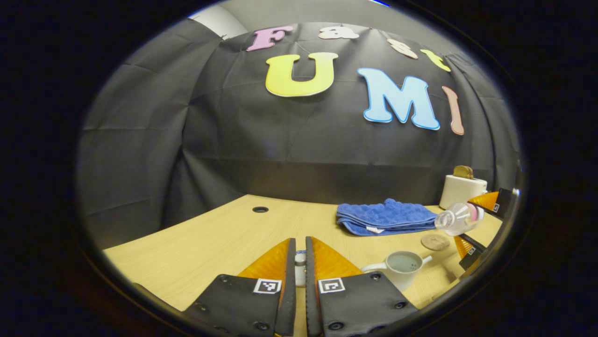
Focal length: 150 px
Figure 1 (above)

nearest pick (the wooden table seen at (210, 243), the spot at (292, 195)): the wooden table seen at (210, 243)
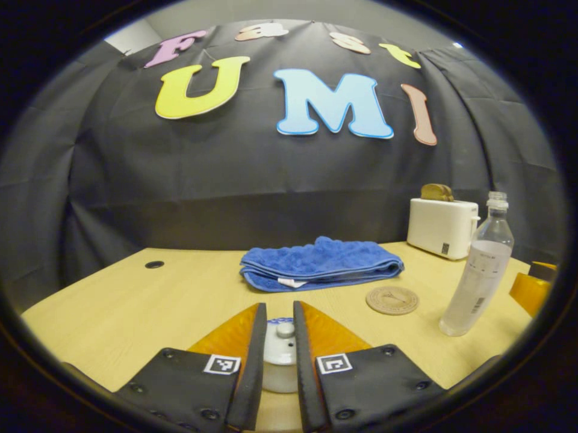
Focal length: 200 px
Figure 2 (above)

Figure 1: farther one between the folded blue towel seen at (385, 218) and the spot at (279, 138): the spot at (279, 138)
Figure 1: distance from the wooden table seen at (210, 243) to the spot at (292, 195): 41.1 centimetres
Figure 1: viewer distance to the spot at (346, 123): 52.6 centimetres
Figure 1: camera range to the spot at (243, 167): 61.7 centimetres
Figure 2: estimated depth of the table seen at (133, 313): 19.7 centimetres
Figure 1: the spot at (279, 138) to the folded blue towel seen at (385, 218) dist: 49.1 centimetres
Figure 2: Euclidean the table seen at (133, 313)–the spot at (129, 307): 2.3 centimetres
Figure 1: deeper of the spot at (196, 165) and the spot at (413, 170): the spot at (196, 165)
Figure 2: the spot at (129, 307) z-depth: 20.8 centimetres
